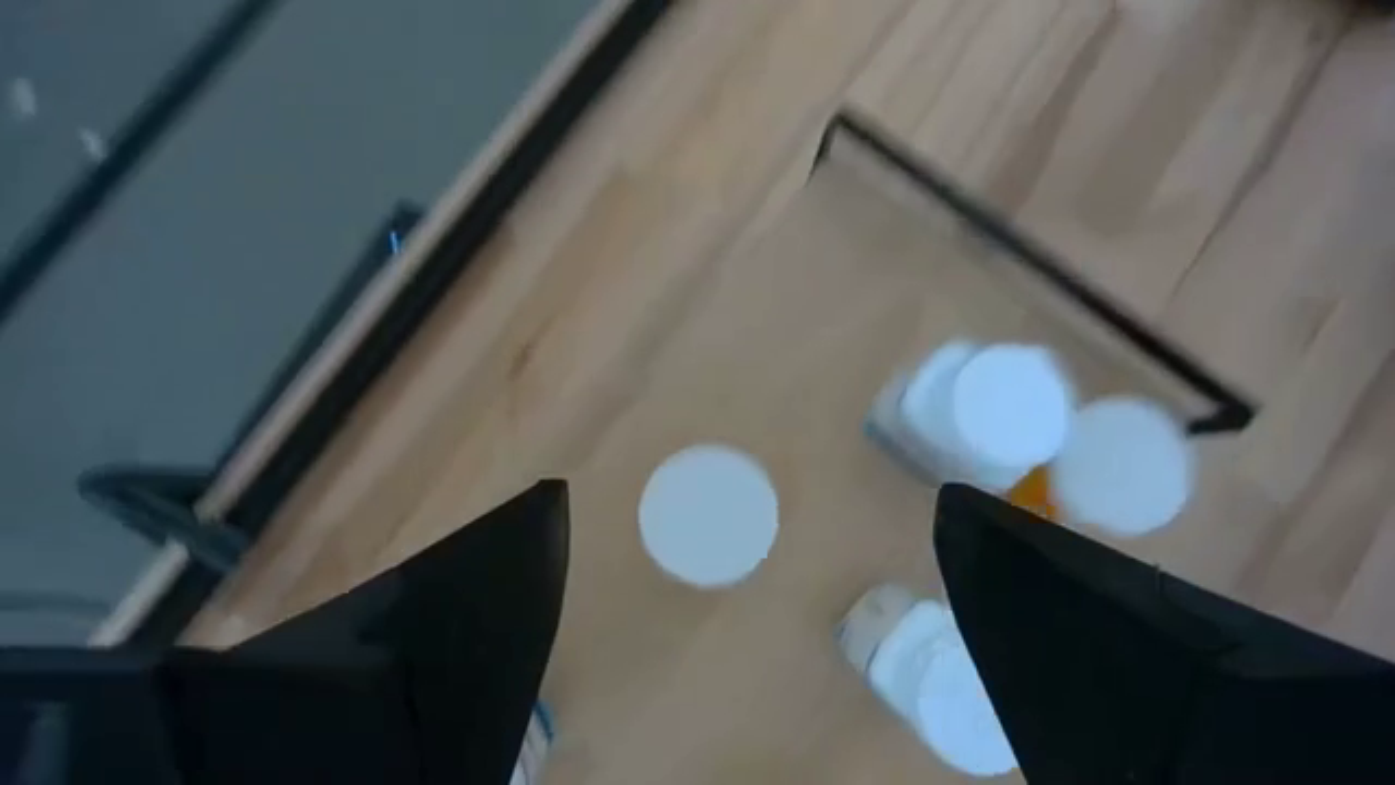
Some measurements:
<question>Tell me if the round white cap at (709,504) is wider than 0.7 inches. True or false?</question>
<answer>True</answer>
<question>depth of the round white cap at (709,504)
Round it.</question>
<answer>9 inches.</answer>
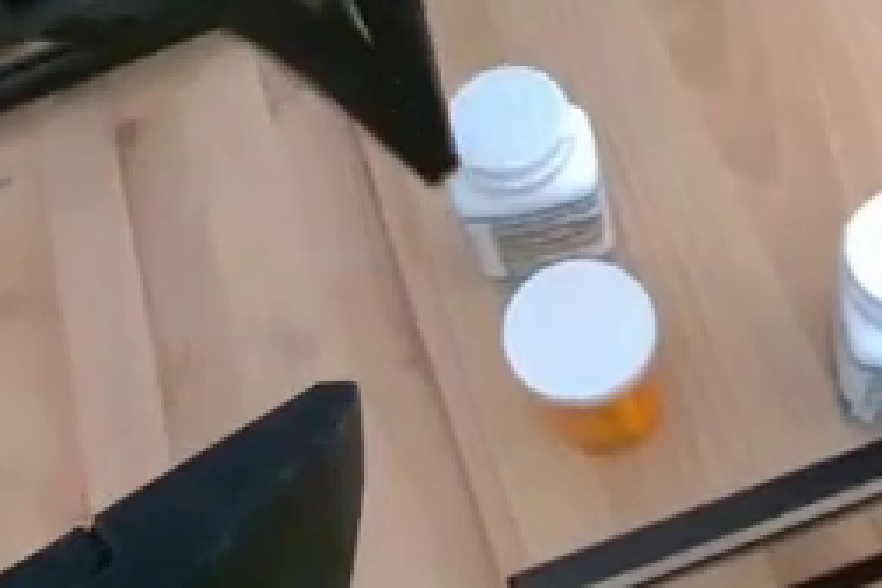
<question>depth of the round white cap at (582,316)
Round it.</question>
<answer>13 inches.</answer>
